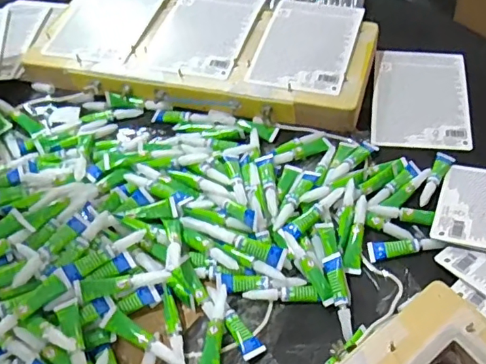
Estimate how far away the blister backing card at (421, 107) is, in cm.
62.4
